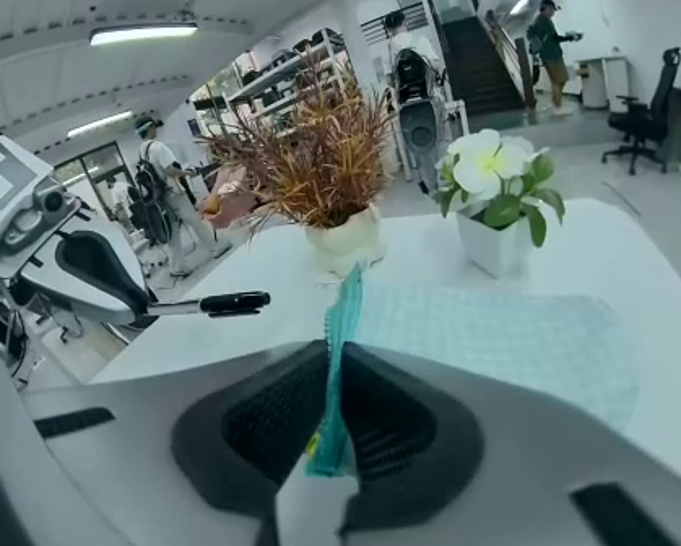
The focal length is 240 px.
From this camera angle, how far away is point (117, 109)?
2.906 metres

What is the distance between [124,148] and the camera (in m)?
3.786

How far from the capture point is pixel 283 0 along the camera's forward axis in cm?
201.3

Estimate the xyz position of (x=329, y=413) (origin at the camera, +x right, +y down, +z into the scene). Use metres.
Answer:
(-0.005, 0.067, 0.113)

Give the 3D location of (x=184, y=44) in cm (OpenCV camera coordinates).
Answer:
(-224.1, -310.7, 216.3)

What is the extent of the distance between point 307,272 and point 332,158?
19.5 cm

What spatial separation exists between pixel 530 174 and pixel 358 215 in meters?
0.186

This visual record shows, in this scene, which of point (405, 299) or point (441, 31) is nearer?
point (405, 299)

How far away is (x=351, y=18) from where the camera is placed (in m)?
2.018

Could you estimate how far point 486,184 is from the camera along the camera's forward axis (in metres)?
0.175

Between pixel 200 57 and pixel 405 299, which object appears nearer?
pixel 405 299

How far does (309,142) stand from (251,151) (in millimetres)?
61

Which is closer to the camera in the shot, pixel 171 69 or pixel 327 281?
pixel 327 281

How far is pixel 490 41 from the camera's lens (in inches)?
111.85

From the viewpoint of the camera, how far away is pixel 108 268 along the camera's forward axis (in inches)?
6.42

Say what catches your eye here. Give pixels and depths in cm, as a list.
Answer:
- pouch (333, 405): 11.2 cm

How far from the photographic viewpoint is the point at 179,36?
192.1cm

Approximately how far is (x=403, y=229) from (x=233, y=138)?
11.07 inches
